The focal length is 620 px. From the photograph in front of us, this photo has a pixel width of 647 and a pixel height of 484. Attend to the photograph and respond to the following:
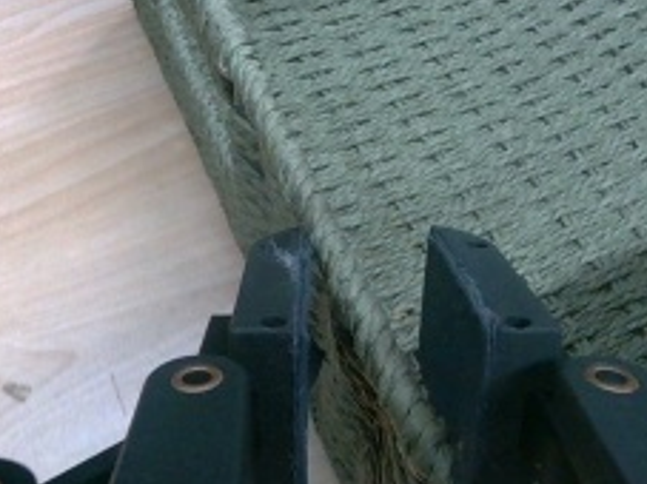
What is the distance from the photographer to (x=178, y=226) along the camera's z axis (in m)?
0.23

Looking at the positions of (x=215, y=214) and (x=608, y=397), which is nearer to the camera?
(x=608, y=397)

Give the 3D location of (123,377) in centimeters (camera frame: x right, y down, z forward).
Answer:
(-6.7, 4.6, 20.5)

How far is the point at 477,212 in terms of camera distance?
229mm

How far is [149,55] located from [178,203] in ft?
0.27

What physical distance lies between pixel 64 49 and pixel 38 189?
7.6cm

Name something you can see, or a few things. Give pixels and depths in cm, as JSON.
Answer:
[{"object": "green woven basket", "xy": [588, 92], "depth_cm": 25.7}]

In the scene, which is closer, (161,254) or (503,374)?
(503,374)

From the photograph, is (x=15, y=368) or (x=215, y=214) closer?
(x=15, y=368)

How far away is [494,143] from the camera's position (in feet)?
0.80

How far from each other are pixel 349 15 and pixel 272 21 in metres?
0.03

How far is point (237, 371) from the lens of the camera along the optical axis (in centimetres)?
7.3

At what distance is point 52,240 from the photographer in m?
0.23

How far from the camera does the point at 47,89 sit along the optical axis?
10.52 inches

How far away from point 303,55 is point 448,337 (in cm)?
19.4

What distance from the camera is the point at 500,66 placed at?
261 millimetres

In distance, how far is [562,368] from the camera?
2.97 inches

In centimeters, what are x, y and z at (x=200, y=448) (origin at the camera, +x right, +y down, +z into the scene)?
(-1.2, 2.1, 6.1)
